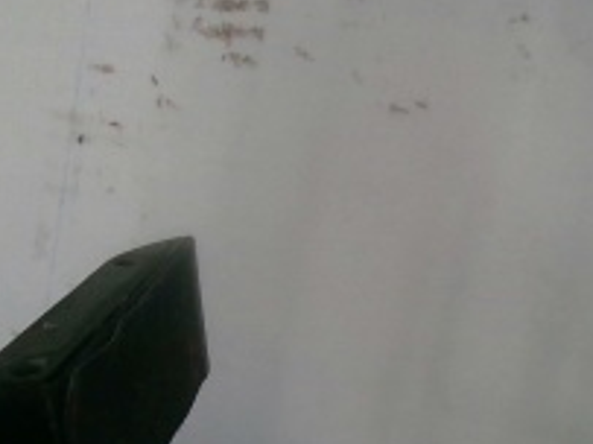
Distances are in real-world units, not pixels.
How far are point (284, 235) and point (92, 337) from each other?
0.20m

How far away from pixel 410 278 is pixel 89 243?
0.14 metres

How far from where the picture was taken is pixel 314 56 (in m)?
0.26

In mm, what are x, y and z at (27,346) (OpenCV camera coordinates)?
(-28, 13, 72)

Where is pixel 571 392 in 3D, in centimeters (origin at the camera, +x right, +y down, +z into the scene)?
(11.5, 7.2, 25.0)

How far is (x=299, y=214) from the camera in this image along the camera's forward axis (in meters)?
0.27

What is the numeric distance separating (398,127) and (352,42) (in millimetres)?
39

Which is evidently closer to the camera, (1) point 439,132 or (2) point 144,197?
(1) point 439,132

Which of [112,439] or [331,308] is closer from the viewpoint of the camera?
[112,439]

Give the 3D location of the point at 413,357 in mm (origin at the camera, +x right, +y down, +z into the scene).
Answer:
(50, 58, 265)

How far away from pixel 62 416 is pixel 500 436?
0.23m

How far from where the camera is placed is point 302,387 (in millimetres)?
278

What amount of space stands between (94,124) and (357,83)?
115 millimetres

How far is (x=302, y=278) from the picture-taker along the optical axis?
27.3 cm

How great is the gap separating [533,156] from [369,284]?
86 millimetres

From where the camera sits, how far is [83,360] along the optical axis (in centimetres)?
6.9

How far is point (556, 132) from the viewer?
0.791 ft

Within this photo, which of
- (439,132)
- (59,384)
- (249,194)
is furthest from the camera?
(249,194)

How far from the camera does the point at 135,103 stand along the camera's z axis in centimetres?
28.2

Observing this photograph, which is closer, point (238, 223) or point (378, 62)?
point (378, 62)

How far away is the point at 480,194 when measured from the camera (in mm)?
251

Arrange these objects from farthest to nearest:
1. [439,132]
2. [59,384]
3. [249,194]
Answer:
[249,194] → [439,132] → [59,384]

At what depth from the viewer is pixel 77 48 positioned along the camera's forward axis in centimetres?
28.6
